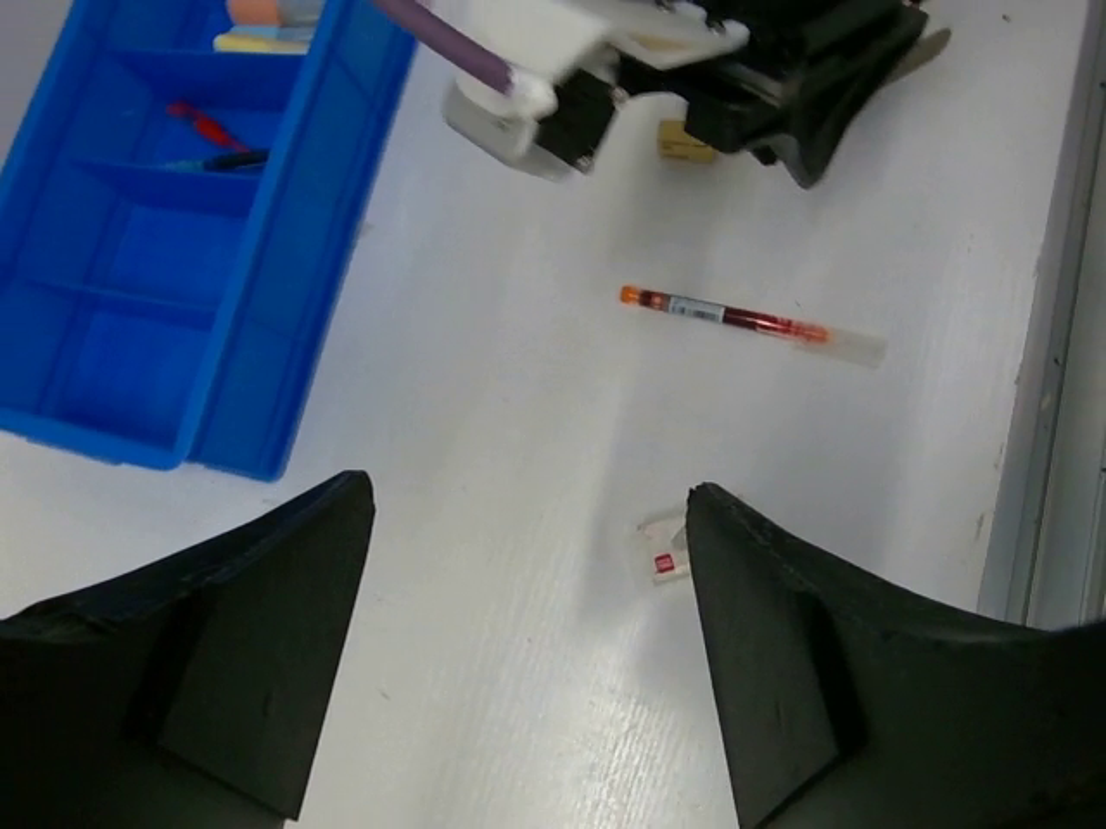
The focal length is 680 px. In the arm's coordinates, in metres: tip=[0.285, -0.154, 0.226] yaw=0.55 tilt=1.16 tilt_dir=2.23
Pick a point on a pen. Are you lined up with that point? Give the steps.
Pen: pixel (861, 349)
Spot straight below the gripper: (647, 558)
Gap right in the image ≈ 0.115 m
Gap up in the image ≈ 0.105 m
Image right, in the arm's axes = (cos(yaw), sin(yaw)) = (cos(0.55), sin(0.55)) = (0.853, 0.523)
Image up, in the arm's axes = (-sin(yaw), cos(yaw)) = (-0.523, 0.853)
Move = gap right × image right + gap up × image up = 0.115 × (0.853, 0.523) + 0.105 × (-0.523, 0.853) = (0.043, 0.150) m
Goal = tip + move = (0.285, -0.154) + (0.043, 0.150) = (0.328, -0.004) m
Distance to move = √(0.043² + 0.150²) = 0.156 m
Lined up (within 0.02 m)? 0.156 ≥ 0.02, so no
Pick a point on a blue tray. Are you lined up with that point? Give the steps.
Blue tray: pixel (156, 310)
Spot straight below the gripper: (647, 558)
Gap right in the image ≈ -0.295 m
Gap up in the image ≈ 0.153 m
Image right, in the arm's axes = (cos(yaw), sin(yaw)) = (cos(0.55), sin(0.55)) = (0.853, 0.523)
Image up, in the arm's axes = (-sin(yaw), cos(yaw)) = (-0.523, 0.853)
Move = gap right × image right + gap up × image up = -0.295 × (0.853, 0.523) + 0.153 × (-0.523, 0.853) = (-0.332, -0.024) m
Goal = tip + move = (0.285, -0.154) + (-0.332, -0.024) = (-0.047, -0.178) m
Distance to move = √((-0.332)² + (-0.024)²) = 0.333 m
Lined up (within 0.02 m)? 0.333 ≥ 0.02, so no
